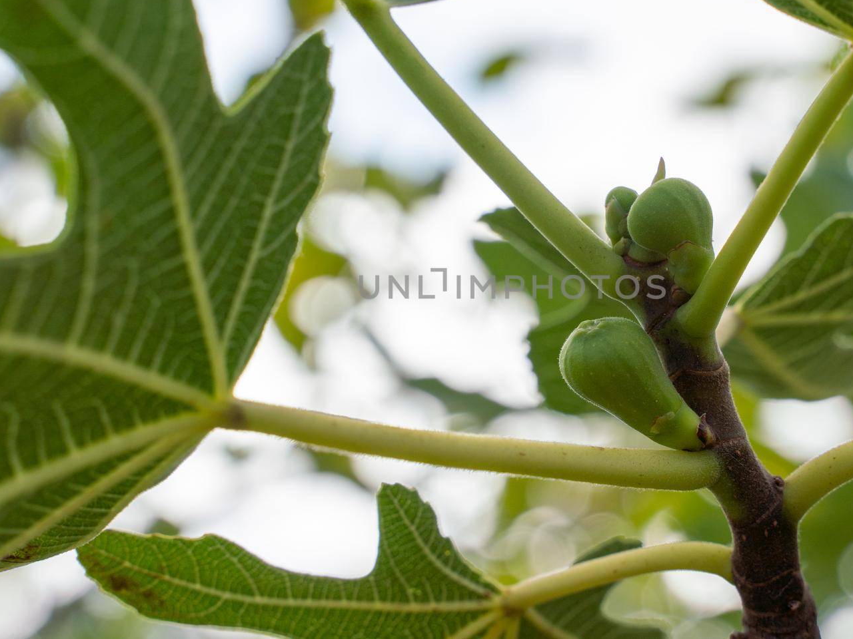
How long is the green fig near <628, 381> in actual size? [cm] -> ~3.0 centimeters
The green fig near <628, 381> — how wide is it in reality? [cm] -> ~1.4 centimeters
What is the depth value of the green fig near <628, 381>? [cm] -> ~25.3 centimeters
